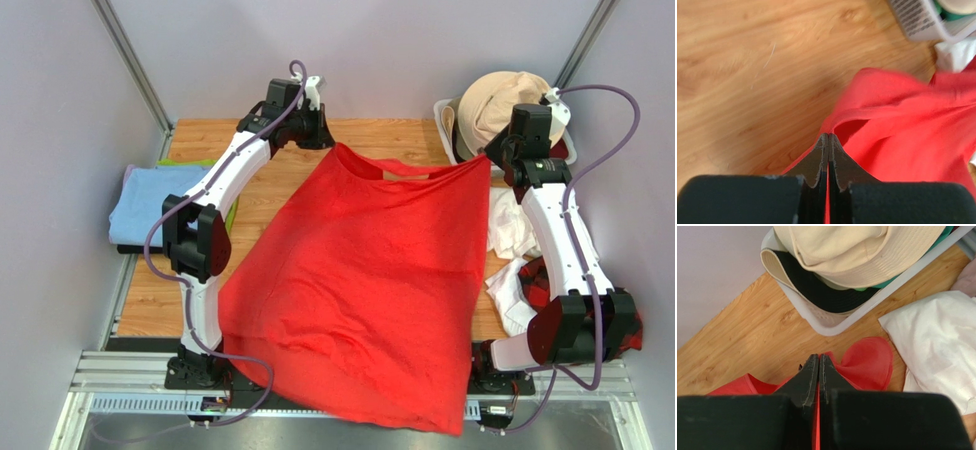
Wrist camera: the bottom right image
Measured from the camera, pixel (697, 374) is 23.2 inches away.
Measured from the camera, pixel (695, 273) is 17.1 inches away.
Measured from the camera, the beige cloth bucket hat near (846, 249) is 9.3 inches away.
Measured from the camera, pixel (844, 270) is 10.6 inches away.
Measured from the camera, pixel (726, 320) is 22.4 inches away.
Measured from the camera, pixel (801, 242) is 9.4 inches away.
